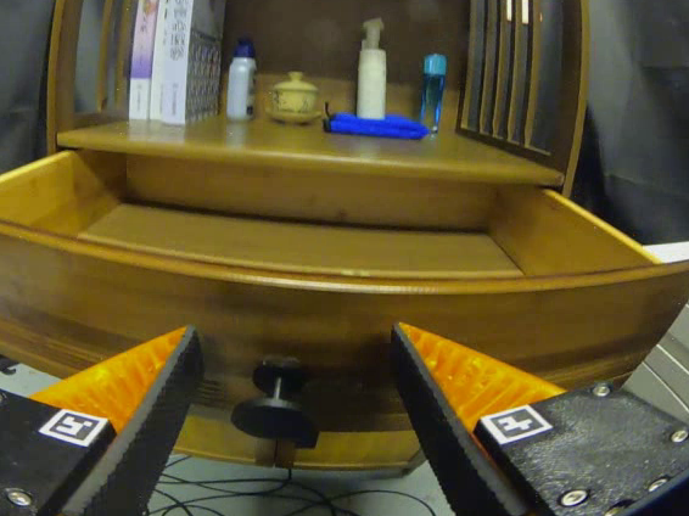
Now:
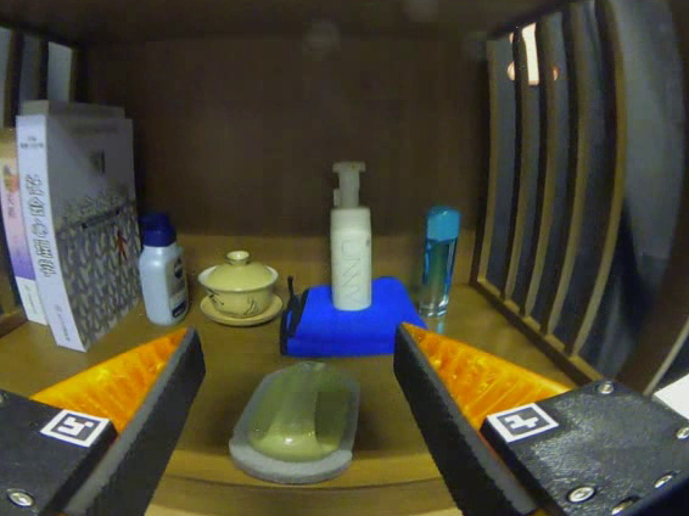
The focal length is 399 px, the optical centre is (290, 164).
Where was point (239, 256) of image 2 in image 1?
[296, 74]
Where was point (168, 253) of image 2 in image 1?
[250, 64]
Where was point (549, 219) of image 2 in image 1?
[502, 58]
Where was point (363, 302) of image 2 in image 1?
[378, 114]
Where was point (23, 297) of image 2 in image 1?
[132, 95]
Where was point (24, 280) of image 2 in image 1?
[139, 80]
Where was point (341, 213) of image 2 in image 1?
[367, 52]
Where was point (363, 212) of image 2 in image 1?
[381, 52]
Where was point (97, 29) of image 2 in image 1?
out of view
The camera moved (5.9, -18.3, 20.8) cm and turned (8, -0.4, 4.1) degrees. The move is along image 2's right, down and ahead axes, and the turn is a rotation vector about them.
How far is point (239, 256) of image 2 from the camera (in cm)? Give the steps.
In image 1: (296, 74)
Lens distortion: too large to triangulate
Estimated depth ~ 40.2 cm
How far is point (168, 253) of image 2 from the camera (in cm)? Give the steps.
In image 1: (250, 64)
Lens distortion: too large to triangulate
Estimated depth ~ 36.7 cm
